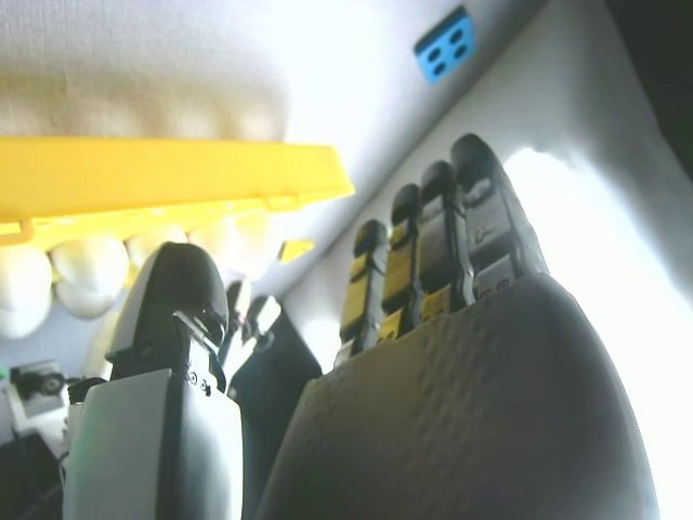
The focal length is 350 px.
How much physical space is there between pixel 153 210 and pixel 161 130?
75 mm

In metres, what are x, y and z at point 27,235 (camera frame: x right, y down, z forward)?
(-0.126, -0.013, 0.127)

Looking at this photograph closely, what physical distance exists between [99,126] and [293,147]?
10.3cm

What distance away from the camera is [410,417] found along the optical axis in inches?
2.66

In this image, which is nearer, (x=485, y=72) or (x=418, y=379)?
(x=418, y=379)

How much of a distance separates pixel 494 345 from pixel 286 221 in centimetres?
35.3

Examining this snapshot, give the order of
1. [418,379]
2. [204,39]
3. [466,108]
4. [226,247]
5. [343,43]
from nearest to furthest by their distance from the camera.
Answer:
[418,379] → [204,39] → [343,43] → [226,247] → [466,108]

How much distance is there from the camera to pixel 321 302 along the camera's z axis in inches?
23.04

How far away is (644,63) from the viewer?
0.294 m

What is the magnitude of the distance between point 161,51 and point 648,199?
1.103 feet

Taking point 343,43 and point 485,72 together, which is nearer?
point 343,43

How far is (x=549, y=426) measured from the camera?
0.173 ft

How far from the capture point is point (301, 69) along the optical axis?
22.4 cm

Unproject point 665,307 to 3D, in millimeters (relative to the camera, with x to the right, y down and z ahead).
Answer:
(232, 29, 270)

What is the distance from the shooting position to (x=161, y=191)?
164 mm

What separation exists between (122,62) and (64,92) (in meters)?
0.030

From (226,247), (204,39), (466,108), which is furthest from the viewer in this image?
(466,108)

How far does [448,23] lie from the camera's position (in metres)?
0.248

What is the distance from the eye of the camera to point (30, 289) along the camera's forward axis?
20.1cm

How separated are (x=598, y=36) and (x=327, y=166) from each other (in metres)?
0.254

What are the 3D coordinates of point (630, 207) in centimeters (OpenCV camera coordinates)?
(20.2, -4.8, 26.7)

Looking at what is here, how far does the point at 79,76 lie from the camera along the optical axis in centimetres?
15.8

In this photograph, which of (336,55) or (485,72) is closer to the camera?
(336,55)
